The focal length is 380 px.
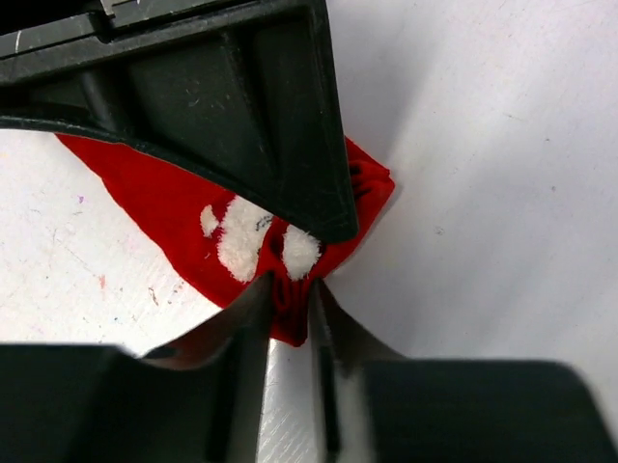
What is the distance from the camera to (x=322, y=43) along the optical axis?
0.09 metres

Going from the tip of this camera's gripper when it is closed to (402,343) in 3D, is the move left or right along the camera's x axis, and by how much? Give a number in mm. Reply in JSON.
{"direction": "right", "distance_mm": 43}

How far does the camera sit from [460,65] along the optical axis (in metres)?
0.15

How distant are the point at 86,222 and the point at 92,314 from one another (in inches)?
1.73

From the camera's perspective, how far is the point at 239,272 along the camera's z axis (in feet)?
0.51

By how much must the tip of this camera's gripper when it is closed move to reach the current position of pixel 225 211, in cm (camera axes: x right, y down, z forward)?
(-2.8, -2.7, 0.6)

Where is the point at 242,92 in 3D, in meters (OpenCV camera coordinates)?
(-0.017, -0.037, 0.099)

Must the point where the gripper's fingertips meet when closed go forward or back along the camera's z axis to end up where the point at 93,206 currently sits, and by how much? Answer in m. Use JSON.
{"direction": "forward", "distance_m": 0.030}

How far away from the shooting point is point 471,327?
0.469 feet

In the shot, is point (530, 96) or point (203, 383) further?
point (530, 96)

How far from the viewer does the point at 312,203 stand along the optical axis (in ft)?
0.40

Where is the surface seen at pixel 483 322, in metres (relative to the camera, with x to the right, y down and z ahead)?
(0.067, 0.034, 0.142)

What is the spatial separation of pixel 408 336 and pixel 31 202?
19.0 centimetres

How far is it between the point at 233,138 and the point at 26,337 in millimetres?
155

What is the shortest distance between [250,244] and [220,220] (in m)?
0.02

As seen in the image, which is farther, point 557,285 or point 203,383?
point 557,285

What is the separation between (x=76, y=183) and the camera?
0.18m

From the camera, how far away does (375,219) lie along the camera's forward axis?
15.3 cm

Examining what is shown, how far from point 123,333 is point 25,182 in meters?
0.09

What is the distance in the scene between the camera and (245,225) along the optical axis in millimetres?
153

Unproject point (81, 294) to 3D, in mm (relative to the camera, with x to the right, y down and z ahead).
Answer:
(-106, 29, 176)

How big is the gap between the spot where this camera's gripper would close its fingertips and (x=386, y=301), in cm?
3.8

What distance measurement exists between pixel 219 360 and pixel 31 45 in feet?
0.28

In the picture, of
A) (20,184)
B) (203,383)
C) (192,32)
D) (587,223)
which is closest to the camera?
(203,383)

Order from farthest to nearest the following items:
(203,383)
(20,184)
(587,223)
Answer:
(20,184) → (587,223) → (203,383)

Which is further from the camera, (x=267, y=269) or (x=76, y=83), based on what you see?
(x=267, y=269)

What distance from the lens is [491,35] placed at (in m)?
0.15
